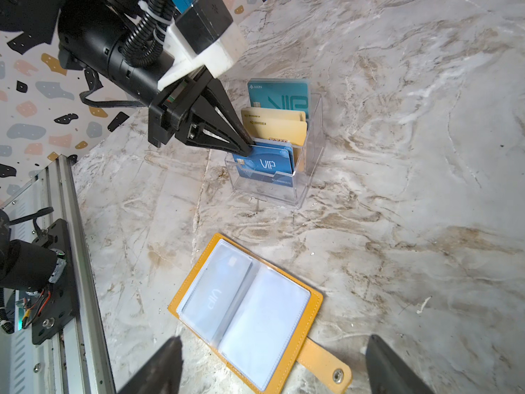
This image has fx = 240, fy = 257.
Q: Must the jaws be moved left so they line up with the credit cards at (214, 293)? Answer yes or no.
A: yes
Q: Give the distance from the end effector fingertips to the yellow card holder at (266, 326). Give it in inches. Roughly is fine. Tell me briefly.
A: Close to 6 in.
Q: How far is the credit cards at (214, 293) in front of your fingers, counting only the gripper's forward direction (inches)? Roughly is fine. Tell me briefly.
A: 6 in more.
